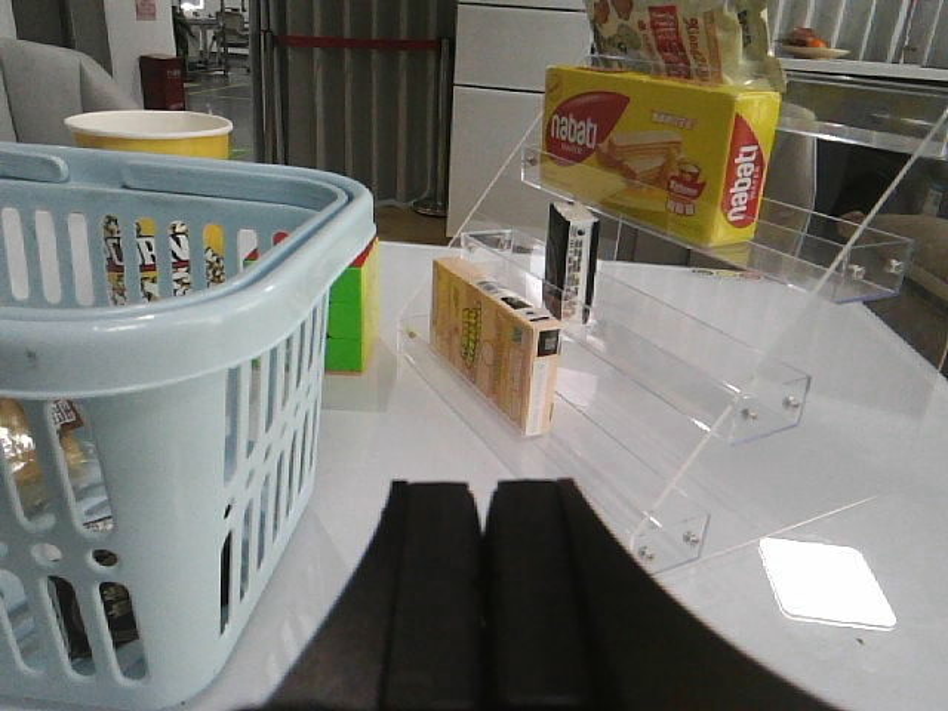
The lateral move that lines the hand up with the nabati box at x=659, y=125 is 0.115m right.
Seen from the camera, the green block at x=353, y=311 lies at a depth of 0.554m.
The tan box at x=496, y=341 lies to the gripper's right.
To reach the green block at x=353, y=311, the hand has to go left.
Seen from the wrist camera, the nabati box at x=659, y=125 sits off the gripper axis vertically, at 0.034m up.
